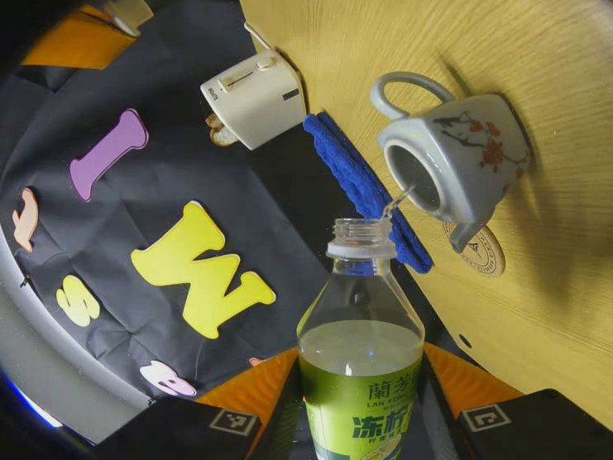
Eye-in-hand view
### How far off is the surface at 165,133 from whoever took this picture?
I'd estimate 56.4 cm.

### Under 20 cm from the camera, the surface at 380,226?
yes

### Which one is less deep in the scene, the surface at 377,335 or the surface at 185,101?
That's the surface at 377,335.

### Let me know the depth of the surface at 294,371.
Its depth is about 11.0 cm.

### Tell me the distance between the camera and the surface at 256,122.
40.7 cm or so.

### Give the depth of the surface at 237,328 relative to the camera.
Roughly 65.1 cm from the viewpoint.

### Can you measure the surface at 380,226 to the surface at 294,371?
approx 8.8 cm

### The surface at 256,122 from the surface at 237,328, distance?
About 56.7 cm apart.

